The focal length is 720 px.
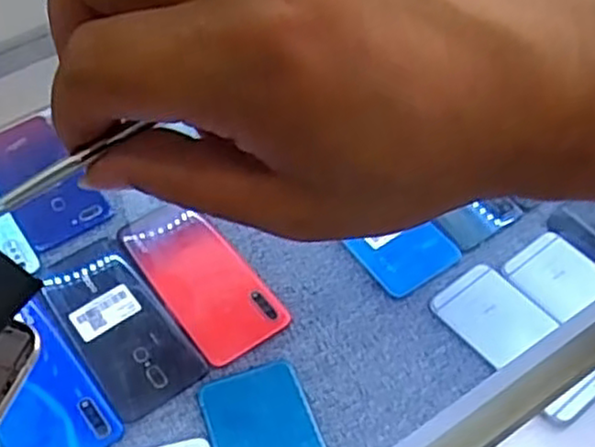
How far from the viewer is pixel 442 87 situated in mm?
174

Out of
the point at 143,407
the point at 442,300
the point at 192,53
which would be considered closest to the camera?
the point at 192,53

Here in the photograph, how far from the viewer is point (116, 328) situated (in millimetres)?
552

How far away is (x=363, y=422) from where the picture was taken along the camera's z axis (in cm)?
51.3

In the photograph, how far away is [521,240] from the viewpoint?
59.8 centimetres

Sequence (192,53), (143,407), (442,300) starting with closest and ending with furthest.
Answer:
1. (192,53)
2. (143,407)
3. (442,300)

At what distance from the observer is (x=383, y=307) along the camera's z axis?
0.572m

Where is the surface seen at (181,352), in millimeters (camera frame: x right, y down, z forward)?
(-88, 98, 541)

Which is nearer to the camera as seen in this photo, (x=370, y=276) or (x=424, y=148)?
(x=424, y=148)

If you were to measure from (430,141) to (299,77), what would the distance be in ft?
0.128

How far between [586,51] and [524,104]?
0.021m

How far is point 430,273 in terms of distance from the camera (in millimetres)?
584

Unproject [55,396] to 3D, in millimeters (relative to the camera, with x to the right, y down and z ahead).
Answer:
(-176, 126, 517)

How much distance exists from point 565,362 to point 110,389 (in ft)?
1.191

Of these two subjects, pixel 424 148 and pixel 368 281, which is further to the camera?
pixel 368 281

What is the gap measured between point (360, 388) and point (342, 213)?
366mm

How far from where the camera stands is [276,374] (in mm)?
536

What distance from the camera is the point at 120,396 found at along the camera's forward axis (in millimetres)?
519

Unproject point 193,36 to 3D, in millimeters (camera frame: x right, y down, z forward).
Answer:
(-23, -41, 162)

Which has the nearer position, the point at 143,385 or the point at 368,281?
the point at 143,385

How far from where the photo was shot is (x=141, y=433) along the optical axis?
506 millimetres

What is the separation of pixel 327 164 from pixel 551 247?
0.464 m

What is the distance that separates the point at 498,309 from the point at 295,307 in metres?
0.157
